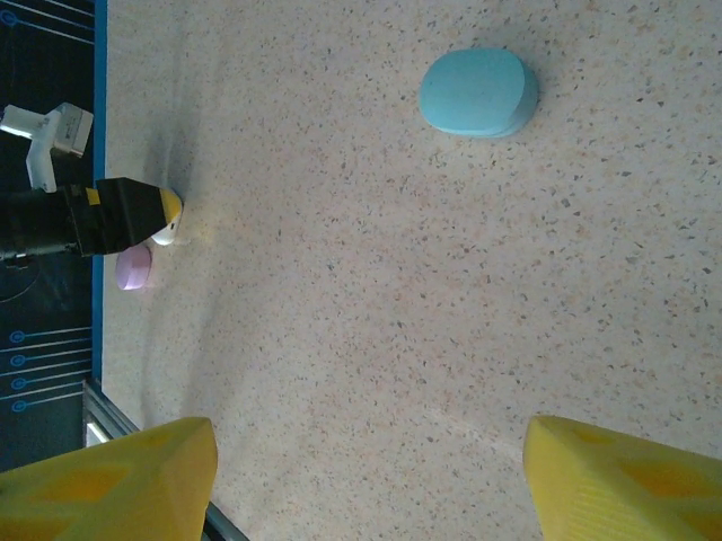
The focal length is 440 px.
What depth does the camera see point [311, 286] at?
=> 34.1 cm
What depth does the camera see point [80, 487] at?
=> 7.0 cm
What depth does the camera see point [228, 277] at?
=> 41.7 cm
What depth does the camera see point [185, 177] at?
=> 46.0 cm
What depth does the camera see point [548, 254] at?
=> 22.3 cm
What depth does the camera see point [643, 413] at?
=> 19.9 cm
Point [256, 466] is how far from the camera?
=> 40.3 cm
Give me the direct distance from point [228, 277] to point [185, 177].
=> 12.7 cm
